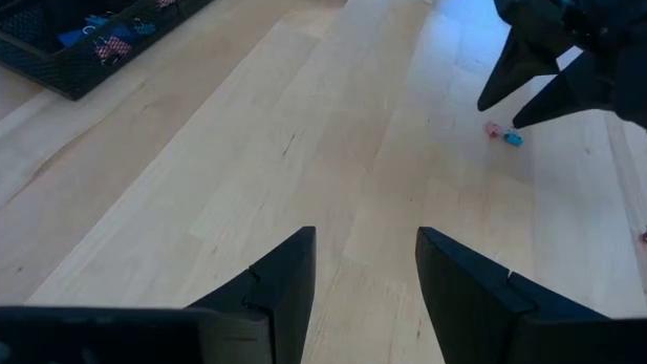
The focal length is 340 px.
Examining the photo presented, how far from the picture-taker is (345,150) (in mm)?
272

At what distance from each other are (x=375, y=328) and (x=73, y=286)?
6.57 inches

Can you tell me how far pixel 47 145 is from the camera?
213mm

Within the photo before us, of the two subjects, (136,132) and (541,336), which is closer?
(541,336)

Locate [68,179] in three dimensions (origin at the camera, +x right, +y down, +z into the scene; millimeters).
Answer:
(-154, -1, 205)

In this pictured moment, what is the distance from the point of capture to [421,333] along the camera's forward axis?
20.7 centimetres

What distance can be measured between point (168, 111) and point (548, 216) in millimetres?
322

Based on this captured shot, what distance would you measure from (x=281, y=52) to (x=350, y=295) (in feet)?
0.75

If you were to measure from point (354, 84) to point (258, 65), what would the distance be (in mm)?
90

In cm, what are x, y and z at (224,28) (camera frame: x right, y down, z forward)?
(-9.2, -14.3, 31.8)

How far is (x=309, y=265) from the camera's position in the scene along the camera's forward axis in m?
0.09

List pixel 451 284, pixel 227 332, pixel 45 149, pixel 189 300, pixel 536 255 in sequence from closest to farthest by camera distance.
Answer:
pixel 227 332 → pixel 451 284 → pixel 189 300 → pixel 45 149 → pixel 536 255

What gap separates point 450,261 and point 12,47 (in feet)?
0.95

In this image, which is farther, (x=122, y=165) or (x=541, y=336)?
(x=122, y=165)

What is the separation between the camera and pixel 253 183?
9.27 inches

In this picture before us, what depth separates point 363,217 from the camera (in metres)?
0.24

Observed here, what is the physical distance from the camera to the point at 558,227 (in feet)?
0.94

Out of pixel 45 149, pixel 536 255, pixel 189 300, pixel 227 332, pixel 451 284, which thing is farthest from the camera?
pixel 536 255

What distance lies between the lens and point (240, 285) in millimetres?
67

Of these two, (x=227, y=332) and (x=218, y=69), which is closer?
(x=227, y=332)

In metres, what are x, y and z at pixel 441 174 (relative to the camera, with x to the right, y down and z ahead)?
(0.100, -0.006, 0.285)

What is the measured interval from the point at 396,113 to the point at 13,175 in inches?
11.06

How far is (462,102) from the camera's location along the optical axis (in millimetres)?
347
